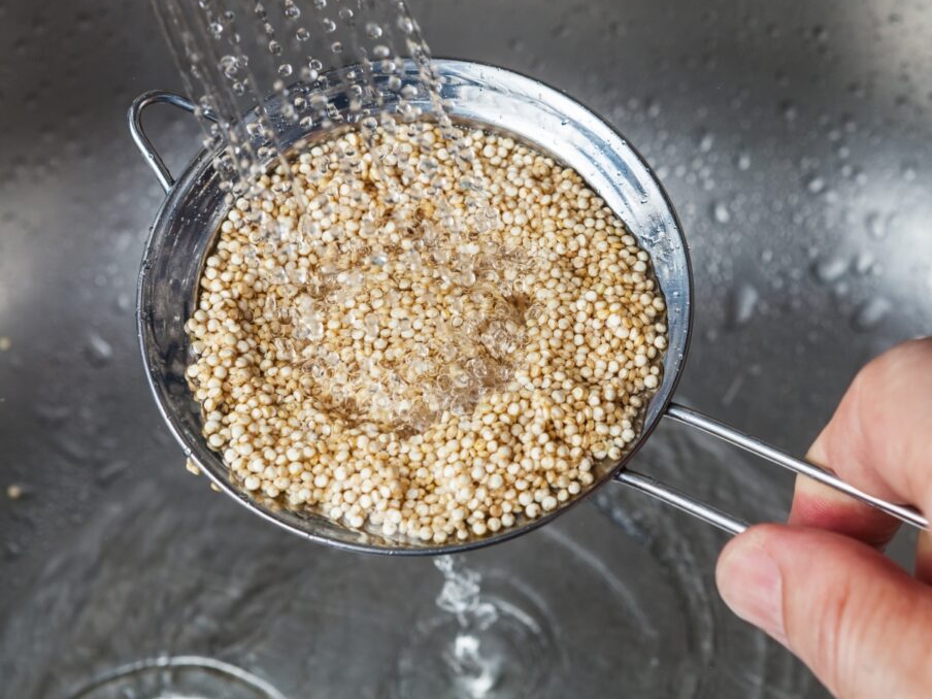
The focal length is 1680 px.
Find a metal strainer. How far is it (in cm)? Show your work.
Pixel: (469, 109)
Endpoints: (147, 252), (921, 518)
Size in pixels = √((921 - 147)² + (518 - 252)²) = 818 px
True size ≈ 14.5 cm
Depth = focal length × true size / size in pixels = 1680 × 14.5 / 818 = 29.8 cm
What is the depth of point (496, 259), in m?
0.30
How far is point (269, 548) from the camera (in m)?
0.35
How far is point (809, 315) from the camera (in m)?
0.37
